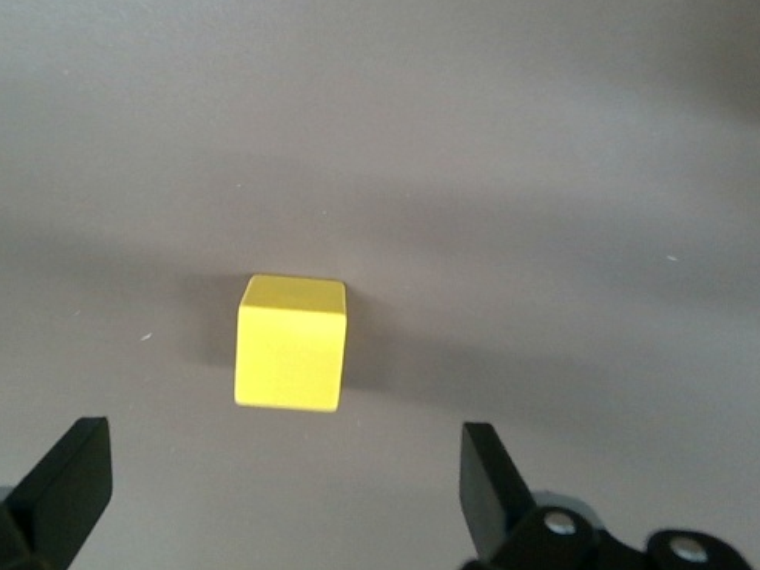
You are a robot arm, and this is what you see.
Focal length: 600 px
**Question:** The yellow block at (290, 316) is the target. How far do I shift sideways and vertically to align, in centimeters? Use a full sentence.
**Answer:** The in-plane displacement between the gripper axis and the yellow block at (290, 316) amounts to 0.7 cm to the left and 0.2 cm up.

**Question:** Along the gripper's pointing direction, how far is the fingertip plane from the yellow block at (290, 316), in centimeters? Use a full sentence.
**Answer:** Counting only the direction the gripper points, the yellow block at (290, 316) is ahead of the jaw tips by 11.2 cm.

